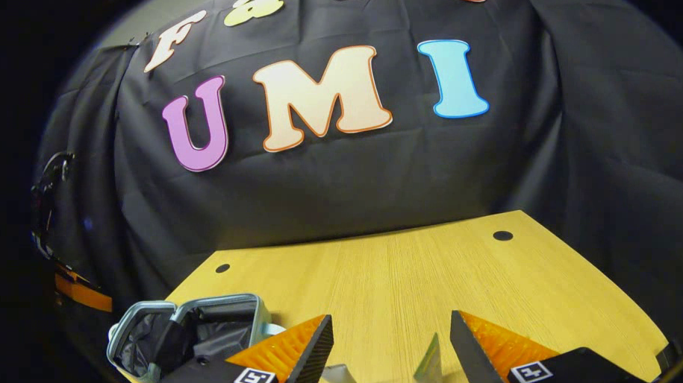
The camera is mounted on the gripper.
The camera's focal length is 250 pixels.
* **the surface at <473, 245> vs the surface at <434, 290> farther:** surface at <473, 245>
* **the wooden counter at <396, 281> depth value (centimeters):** 46.6
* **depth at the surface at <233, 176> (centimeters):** 68.9
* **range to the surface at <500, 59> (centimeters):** 52.2
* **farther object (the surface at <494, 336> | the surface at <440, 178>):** surface at <440, 178>
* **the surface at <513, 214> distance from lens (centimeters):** 61.9
